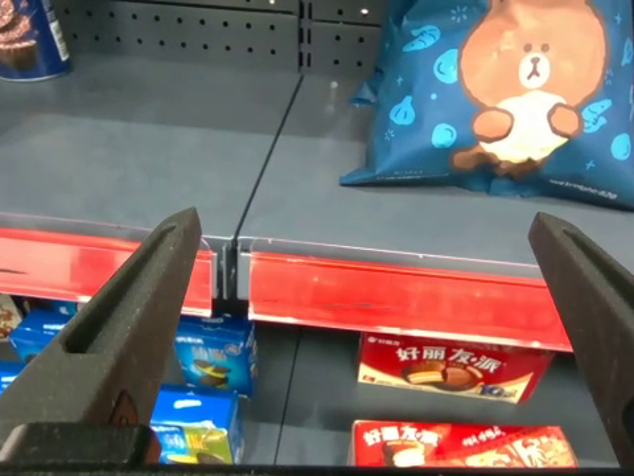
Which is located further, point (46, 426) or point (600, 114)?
point (600, 114)

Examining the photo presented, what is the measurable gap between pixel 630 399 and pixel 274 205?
23.6 centimetres

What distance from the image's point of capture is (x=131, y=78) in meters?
0.455

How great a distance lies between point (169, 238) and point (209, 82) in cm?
39.0

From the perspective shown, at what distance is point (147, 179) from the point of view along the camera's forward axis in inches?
12.25

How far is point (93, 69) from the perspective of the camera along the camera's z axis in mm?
472

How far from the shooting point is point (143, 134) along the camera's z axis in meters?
0.365

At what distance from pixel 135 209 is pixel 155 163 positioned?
0.199ft

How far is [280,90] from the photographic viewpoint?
0.452 meters

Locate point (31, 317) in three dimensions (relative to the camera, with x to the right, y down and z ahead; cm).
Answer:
(-36.5, 10.3, 57.3)

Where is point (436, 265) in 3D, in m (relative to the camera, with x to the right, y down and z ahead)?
(0.072, 0.016, 0.258)

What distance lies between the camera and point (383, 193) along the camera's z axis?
1.013ft

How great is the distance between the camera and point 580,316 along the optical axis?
0.098 metres

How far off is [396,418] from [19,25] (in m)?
0.636

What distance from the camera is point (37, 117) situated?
0.379 metres

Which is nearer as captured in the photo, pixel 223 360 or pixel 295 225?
pixel 295 225

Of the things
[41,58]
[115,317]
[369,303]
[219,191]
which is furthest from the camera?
[41,58]

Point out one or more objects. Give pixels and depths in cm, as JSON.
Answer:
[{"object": "bear-print bag", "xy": [511, 98], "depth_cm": 27.4}]
